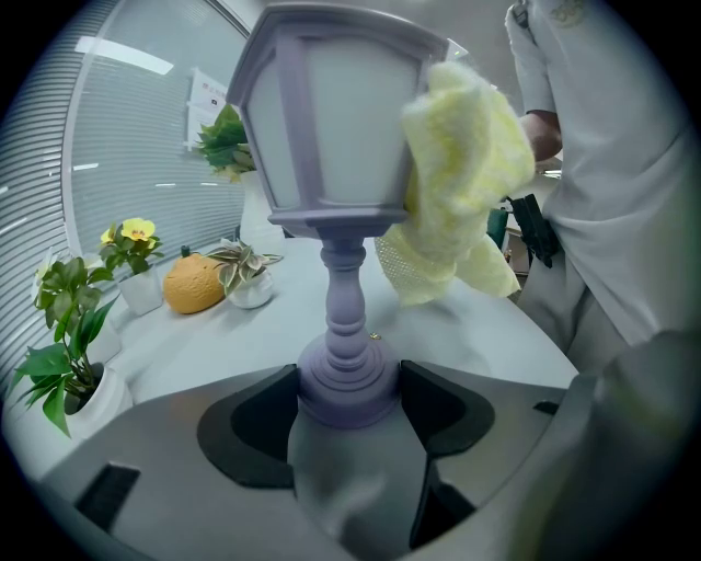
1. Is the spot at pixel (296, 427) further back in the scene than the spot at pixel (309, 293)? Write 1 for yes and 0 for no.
0
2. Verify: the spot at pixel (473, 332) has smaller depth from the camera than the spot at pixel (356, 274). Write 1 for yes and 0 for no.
0
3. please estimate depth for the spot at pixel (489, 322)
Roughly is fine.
Somewhere near 16 cm.
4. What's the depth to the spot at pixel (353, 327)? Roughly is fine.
About 7 cm.
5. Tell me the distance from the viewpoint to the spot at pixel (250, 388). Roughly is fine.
It's about 5 cm away.
